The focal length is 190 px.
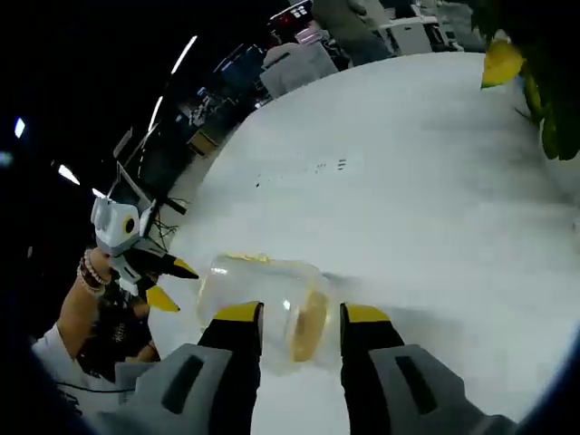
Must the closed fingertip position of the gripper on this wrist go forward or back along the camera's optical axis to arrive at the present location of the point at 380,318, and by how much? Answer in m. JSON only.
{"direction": "back", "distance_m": 0.040}

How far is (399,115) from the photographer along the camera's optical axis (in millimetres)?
299

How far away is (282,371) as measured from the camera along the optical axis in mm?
189

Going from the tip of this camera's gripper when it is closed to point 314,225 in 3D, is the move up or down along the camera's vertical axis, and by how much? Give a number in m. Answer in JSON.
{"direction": "up", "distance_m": 0.048}

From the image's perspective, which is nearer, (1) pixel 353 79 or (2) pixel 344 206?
(2) pixel 344 206

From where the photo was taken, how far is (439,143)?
220mm

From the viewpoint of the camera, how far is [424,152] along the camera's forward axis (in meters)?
0.230

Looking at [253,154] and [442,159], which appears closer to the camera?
[442,159]

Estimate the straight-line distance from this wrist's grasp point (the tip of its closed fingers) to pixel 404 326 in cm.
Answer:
10.9

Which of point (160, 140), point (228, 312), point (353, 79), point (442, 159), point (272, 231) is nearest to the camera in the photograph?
point (228, 312)

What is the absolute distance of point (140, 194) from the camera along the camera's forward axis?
614 millimetres

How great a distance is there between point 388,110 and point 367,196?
23.3 centimetres

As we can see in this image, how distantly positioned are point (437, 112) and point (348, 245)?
1.008 feet

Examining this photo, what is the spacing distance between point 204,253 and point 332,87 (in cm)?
68.0

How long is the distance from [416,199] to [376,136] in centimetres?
16.1

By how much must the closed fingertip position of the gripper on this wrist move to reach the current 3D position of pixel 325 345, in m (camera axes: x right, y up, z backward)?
(0.021, -0.087, -0.054)

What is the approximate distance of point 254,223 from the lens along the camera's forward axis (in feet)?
1.244

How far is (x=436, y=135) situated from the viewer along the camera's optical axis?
22.8cm

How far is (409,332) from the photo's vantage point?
0.462 ft

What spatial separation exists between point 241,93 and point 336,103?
17.187ft

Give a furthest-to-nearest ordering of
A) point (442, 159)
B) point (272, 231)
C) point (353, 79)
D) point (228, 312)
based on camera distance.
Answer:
point (353, 79) → point (272, 231) → point (442, 159) → point (228, 312)

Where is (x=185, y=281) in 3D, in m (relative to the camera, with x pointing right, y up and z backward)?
(-0.310, -0.170, -0.449)

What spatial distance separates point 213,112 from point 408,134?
5820 mm

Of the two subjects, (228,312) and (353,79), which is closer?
(228,312)

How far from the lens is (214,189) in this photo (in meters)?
0.639

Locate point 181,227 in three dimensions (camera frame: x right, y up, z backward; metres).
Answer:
(-0.471, -0.028, -0.684)

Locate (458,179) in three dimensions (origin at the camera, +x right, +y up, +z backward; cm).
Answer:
(20.8, 5.2, -17.9)
